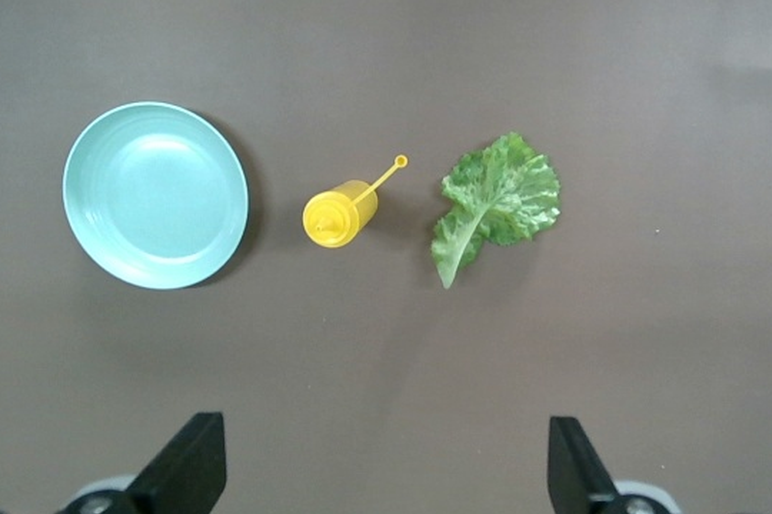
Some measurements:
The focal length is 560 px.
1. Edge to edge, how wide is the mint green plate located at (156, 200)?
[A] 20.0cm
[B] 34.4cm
[A]
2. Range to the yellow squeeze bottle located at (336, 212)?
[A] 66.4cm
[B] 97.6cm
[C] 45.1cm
[C]
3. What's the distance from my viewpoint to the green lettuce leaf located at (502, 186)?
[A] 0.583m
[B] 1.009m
[A]
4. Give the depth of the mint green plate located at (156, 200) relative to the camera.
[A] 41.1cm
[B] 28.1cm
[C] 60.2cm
[C]
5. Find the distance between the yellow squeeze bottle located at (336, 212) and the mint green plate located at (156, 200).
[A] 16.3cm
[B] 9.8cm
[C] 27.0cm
[C]
